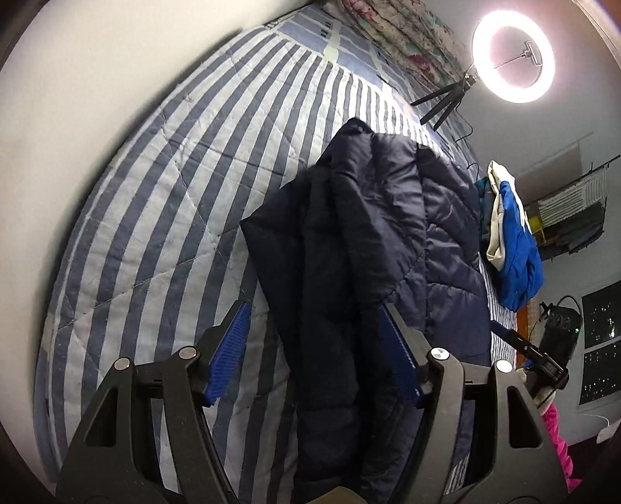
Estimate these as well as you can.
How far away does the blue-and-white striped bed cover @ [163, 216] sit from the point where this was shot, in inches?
5.3 inches
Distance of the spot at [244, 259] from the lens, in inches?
6.2 inches
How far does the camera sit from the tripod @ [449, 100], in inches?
17.6 inches
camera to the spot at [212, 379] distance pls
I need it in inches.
2.5 inches
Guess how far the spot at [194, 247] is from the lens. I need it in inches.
5.5 inches
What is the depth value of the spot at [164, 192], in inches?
5.4 inches
